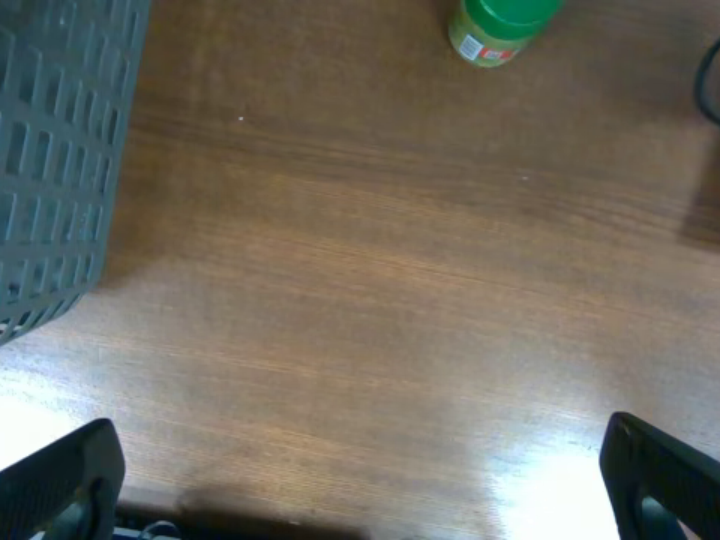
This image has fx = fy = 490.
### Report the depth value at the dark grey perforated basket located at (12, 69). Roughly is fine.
approx. 23 cm

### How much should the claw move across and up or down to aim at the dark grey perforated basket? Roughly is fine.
17 cm to the left and 6 cm up

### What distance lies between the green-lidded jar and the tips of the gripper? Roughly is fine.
approx. 34 cm

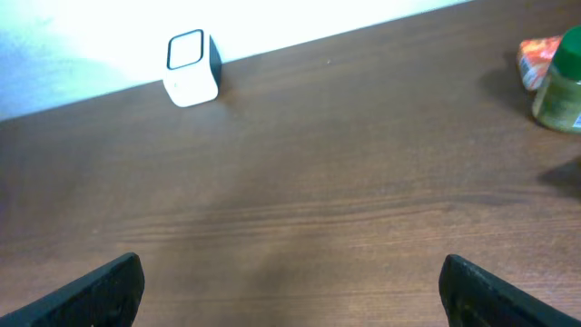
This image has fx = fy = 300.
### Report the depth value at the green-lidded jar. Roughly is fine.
approx. 29 cm

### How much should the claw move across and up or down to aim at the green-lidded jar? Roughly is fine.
26 cm to the right and 1 cm up

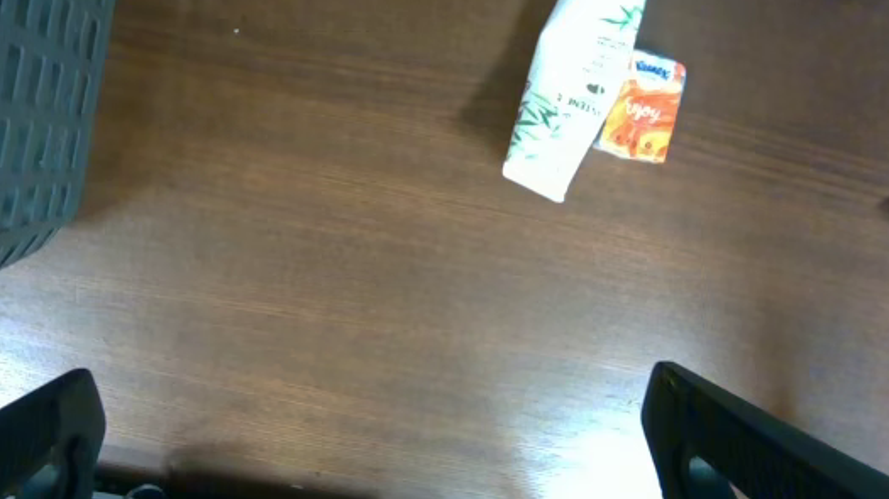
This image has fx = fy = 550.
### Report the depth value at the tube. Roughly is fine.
approx. 39 cm

